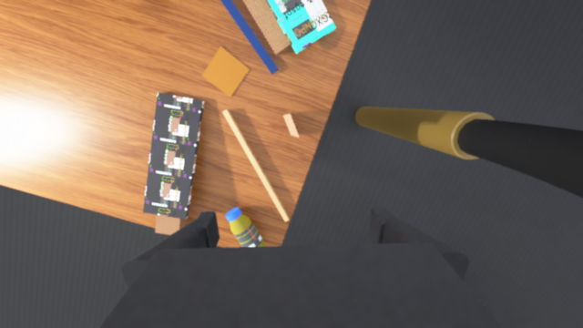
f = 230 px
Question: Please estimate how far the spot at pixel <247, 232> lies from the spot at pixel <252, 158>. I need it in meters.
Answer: 0.150

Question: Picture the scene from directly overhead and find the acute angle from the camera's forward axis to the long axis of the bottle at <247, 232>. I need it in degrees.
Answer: 27

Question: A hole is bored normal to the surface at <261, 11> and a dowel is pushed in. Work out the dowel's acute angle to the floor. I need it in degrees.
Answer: 90

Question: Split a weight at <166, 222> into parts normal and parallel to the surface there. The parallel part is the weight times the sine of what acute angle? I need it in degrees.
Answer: 0

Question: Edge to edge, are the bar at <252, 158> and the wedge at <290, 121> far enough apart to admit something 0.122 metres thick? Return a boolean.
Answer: False

